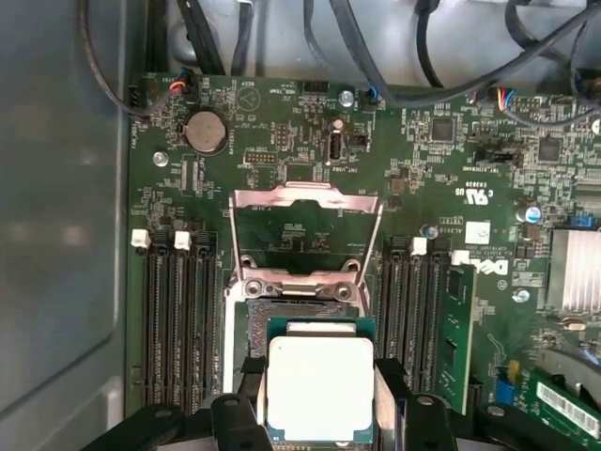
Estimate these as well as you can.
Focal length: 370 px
> Pixel (563, 314) or the cpu at (319, 386): which one is nearer the camera?
the cpu at (319, 386)
> Checking: how far is pixel (396, 80) from my camera right now (inches)?
8.2 inches
> Find the depth of pixel (513, 394). I need it in inches.
7.7 inches
> What is the distance between the camera and pixel (216, 392) (inches)?
7.9 inches
> How much distance separates the camera from pixel (557, 175) (inches)?
7.9 inches
> How far is the cpu at (319, 386) located from pixel (146, 315) (inches)?
4.1 inches
> what's the real distance pixel (60, 358) to pixel (216, 392)
I need it in inches.
3.3 inches
> Pixel (146, 315) is how far from the camera (inches)?
7.7 inches
